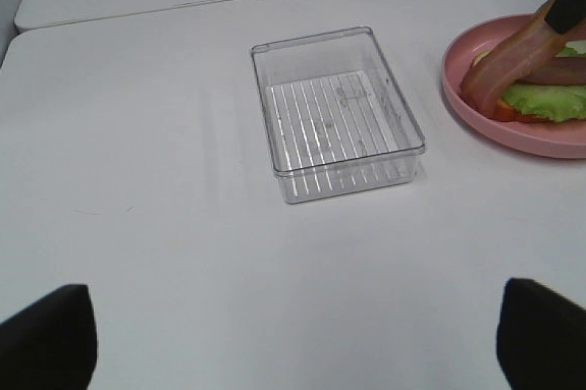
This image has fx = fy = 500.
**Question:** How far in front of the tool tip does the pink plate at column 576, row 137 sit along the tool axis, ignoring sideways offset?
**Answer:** 35.5 centimeters.

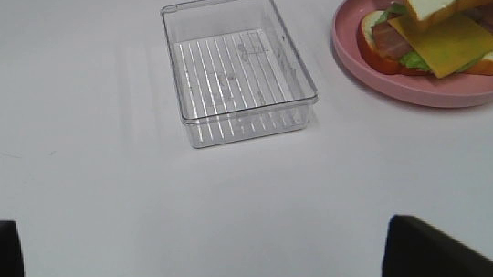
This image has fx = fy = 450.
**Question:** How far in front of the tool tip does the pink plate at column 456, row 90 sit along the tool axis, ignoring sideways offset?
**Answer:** 35.2 centimeters.

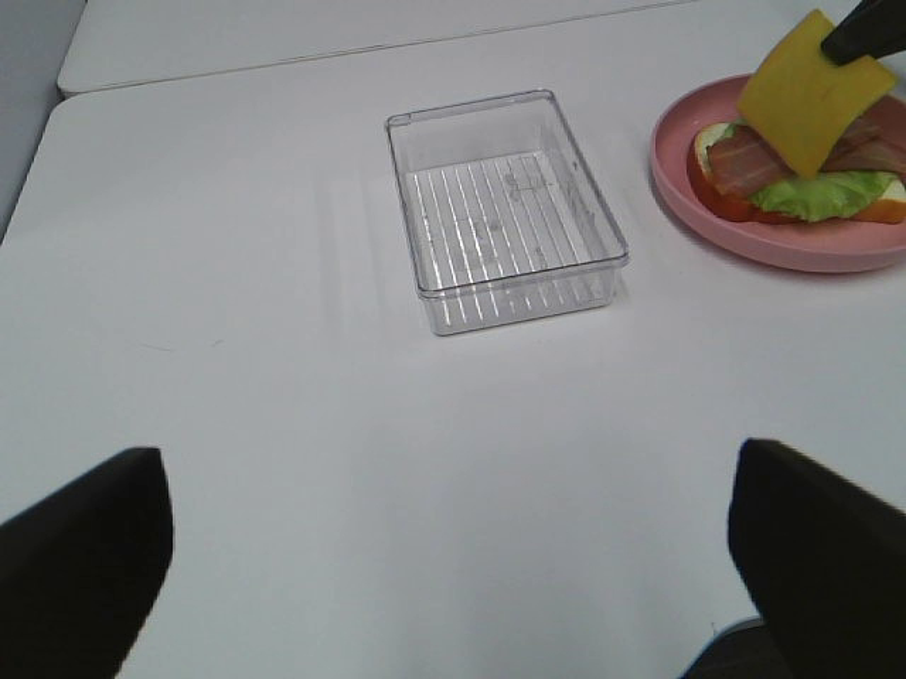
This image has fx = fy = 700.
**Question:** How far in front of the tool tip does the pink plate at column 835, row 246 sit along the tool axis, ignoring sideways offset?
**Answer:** 35.3 centimeters.

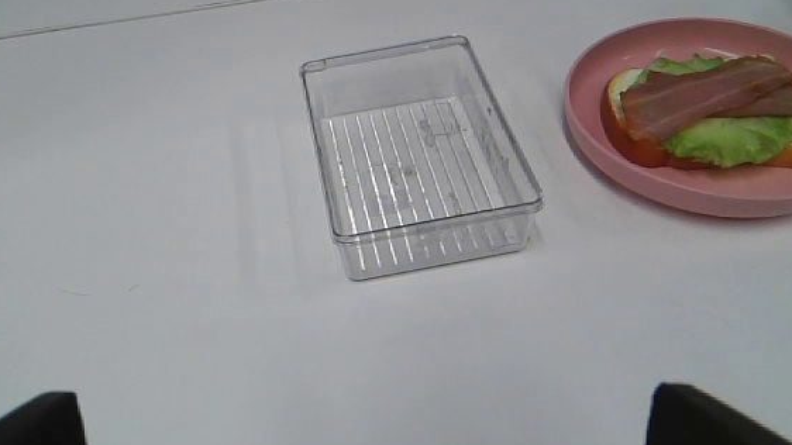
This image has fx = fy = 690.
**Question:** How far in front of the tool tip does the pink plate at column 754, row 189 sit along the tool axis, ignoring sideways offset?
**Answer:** 35.5 centimeters.

